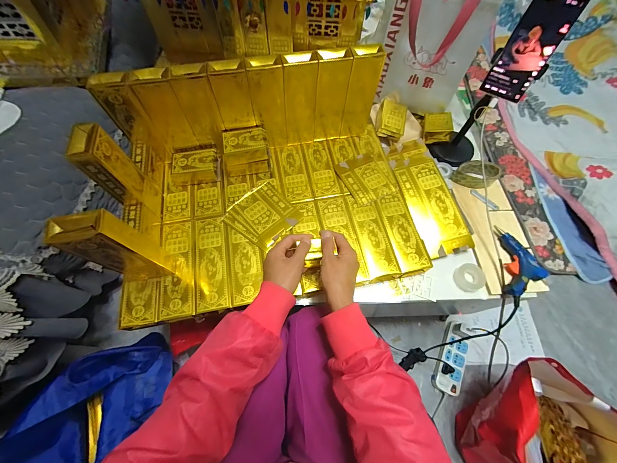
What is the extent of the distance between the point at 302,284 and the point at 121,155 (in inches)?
15.10

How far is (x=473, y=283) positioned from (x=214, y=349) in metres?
0.49

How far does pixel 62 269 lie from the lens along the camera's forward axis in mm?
657

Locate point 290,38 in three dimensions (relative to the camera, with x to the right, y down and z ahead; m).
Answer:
(-0.048, -0.508, 0.688)

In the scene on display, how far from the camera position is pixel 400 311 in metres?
0.85

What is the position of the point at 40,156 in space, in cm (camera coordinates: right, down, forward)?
(-65.4, -18.4, 63.8)

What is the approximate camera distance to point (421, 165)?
601 mm

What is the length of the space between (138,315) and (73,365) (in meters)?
0.33

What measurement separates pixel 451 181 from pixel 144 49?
1113 millimetres

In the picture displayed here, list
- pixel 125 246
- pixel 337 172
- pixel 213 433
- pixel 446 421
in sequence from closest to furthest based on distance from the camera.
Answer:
pixel 213 433, pixel 125 246, pixel 337 172, pixel 446 421

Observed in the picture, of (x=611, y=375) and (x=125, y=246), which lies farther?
(x=611, y=375)

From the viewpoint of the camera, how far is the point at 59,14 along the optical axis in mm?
659

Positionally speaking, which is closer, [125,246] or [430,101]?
[125,246]

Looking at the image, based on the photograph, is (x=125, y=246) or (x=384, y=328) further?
(x=384, y=328)

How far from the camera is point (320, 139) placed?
64.1cm

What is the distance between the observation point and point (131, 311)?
18.83 inches

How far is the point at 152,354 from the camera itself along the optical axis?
0.72 m

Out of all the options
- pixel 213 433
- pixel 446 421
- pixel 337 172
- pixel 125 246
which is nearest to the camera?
pixel 213 433

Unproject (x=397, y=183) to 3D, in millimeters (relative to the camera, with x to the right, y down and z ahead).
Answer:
(201, -109, 591)

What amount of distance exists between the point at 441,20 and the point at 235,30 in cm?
49.8

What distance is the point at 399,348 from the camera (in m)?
0.82

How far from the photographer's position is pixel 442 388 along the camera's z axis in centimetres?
76.0

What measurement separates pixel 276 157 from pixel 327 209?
18.5 centimetres
